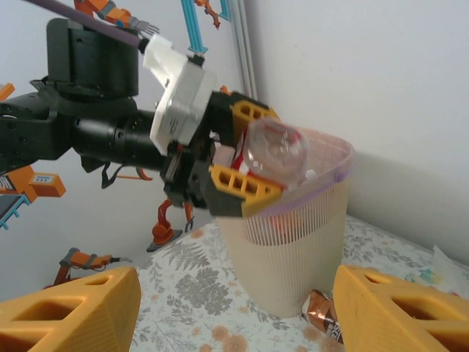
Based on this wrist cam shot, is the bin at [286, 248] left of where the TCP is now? no
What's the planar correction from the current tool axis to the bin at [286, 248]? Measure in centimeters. 8.1 centimeters right, then 24.0 centimeters down
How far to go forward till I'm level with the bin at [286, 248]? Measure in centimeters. 29.6 centimeters
